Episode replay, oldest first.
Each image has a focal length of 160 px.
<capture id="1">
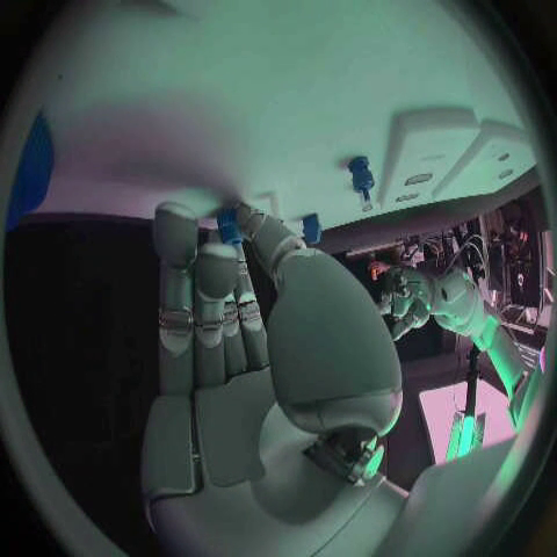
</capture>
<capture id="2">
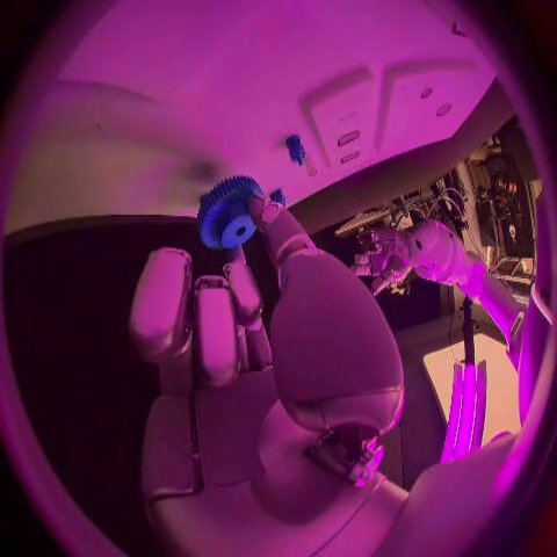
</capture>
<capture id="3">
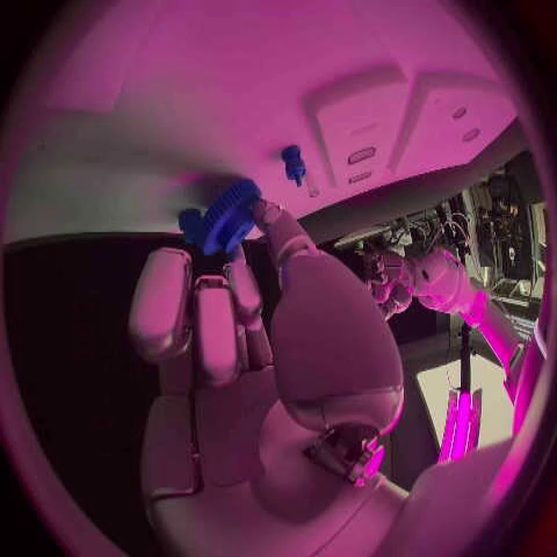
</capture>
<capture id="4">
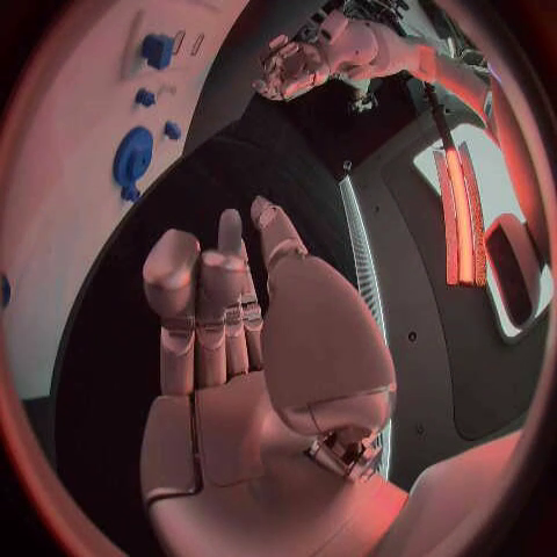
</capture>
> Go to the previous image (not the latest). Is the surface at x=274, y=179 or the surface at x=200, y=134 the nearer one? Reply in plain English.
The surface at x=200, y=134, I think.
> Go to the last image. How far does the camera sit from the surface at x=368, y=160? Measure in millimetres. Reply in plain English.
About 2046mm.
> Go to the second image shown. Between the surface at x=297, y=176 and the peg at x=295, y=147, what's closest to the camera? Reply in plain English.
That's the peg at x=295, y=147.
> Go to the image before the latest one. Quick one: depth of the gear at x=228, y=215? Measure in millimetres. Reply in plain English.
Depth: 102mm.
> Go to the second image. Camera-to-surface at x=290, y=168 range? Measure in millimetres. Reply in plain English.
About 161mm from the camera.
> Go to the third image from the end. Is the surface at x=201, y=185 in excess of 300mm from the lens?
no
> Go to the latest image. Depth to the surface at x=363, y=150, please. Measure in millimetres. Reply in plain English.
Approximately 2017mm.
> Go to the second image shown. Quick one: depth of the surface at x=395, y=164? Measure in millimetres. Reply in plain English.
Depth: 198mm.
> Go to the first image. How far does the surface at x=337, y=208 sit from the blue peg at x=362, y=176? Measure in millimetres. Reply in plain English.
About 79mm apart.
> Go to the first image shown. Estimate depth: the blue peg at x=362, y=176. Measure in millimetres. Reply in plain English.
I'd estimate 80mm.
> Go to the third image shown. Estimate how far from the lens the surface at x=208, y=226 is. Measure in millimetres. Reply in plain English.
It's about 103mm away.
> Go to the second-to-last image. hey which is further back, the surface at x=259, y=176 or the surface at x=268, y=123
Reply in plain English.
The surface at x=259, y=176 is the more distant one.
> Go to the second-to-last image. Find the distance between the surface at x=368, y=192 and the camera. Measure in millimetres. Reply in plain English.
Somewhere near 186mm.
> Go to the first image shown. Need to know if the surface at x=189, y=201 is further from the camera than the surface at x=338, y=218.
no
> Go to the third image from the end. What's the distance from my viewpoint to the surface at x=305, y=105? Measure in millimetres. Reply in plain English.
The depth is 83mm.
